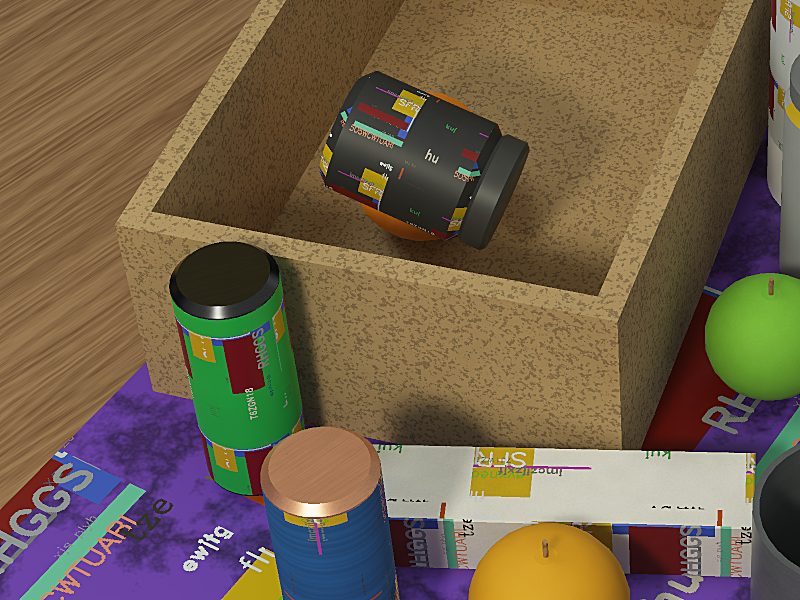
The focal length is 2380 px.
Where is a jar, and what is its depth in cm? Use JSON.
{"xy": [422, 160], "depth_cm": 120.3}
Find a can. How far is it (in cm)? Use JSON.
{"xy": [237, 358], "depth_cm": 113.2}
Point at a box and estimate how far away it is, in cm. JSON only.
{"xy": [576, 490], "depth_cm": 114.1}
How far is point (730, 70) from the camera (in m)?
1.244
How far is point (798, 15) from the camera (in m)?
1.225
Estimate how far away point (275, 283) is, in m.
1.126
